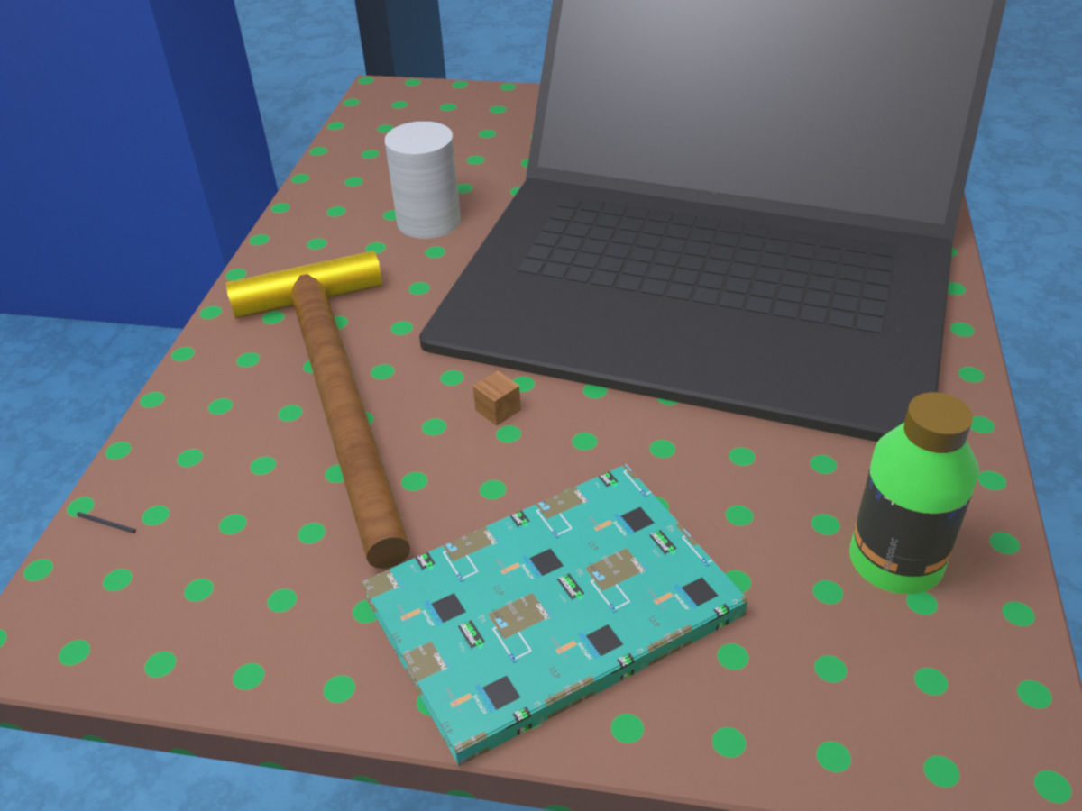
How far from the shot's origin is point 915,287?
0.75m

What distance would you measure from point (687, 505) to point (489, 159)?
0.44 meters

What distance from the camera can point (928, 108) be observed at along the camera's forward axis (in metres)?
0.79

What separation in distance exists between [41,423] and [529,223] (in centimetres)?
120.9

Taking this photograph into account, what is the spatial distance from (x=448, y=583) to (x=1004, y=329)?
1524 millimetres

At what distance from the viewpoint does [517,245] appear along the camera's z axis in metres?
0.81

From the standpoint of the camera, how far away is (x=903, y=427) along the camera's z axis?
519 millimetres

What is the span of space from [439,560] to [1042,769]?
12.37 inches

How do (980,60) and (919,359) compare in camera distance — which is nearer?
(919,359)

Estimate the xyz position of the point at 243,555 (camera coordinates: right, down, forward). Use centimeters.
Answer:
(-17.1, 8.6, 59.9)

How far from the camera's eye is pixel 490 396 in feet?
2.17

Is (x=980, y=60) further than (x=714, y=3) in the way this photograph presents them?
No

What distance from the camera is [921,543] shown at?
535 millimetres

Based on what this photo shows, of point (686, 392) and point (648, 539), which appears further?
point (686, 392)

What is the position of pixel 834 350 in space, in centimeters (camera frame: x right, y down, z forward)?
(19.6, -3.6, 69.8)

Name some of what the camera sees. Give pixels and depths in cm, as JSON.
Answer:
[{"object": "block", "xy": [497, 397], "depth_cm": 66.1}, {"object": "cylinder", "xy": [423, 178], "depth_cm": 80.3}]

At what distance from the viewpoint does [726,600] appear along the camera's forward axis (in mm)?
547

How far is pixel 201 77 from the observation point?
162.9cm
